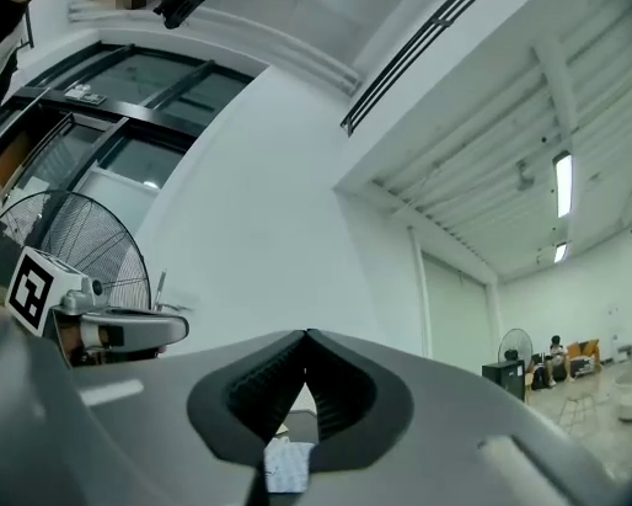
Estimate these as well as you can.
- pixel [223, 91] z distance from camera: 6.2 ft.
- depth of pixel [239, 298]: 3.0 ft.
- pixel [271, 115] distance from viewpoint: 5.1 ft.
- range to pixel [217, 218]: 3.3 ft.
- distance from camera to pixel [258, 181]: 4.0 ft.
- pixel [223, 91] to pixel [239, 298] straight line: 9.3 ft.
- spatial distance pixel [169, 140] to pixel [271, 115]: 3.4 ft.
- pixel [169, 140] depth estimate: 4.1 ft.
